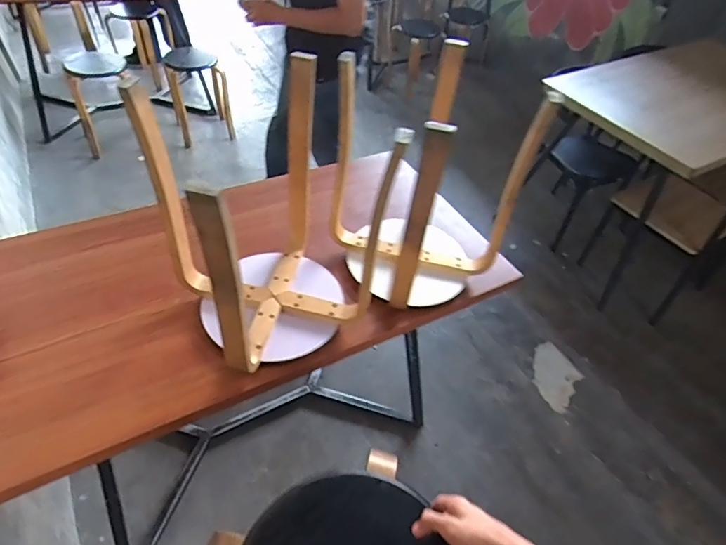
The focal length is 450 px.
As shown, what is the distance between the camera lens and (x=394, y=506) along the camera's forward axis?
57.9cm

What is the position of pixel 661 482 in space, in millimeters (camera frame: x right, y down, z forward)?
(1068, 749, 1603)

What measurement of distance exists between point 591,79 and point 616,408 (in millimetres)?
1338

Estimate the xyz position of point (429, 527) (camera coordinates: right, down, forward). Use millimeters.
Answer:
(77, 294, 519)

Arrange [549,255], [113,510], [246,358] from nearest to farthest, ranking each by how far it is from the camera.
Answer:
[246,358] < [113,510] < [549,255]

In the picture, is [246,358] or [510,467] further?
[510,467]

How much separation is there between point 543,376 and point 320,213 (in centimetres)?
126.0

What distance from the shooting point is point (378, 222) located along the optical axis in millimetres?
717

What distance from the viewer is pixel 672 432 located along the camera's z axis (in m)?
1.70

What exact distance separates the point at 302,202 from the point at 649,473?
159.8cm

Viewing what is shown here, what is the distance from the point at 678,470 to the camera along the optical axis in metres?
1.64

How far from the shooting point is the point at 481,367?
178.1 cm

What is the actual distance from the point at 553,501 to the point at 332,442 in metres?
0.75

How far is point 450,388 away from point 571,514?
0.54 meters

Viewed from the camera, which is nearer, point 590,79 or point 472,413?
point 472,413

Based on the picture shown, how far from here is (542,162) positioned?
2.29 meters

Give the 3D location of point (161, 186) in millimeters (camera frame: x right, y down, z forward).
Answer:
(-336, -144, 749)

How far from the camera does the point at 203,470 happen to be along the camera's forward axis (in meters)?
1.40

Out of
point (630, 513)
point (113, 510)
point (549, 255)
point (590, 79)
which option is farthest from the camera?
point (549, 255)

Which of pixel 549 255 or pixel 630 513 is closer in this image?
pixel 630 513

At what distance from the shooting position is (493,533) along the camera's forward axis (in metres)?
0.50

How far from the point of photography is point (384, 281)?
103.4 centimetres

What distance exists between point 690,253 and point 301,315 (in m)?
1.75
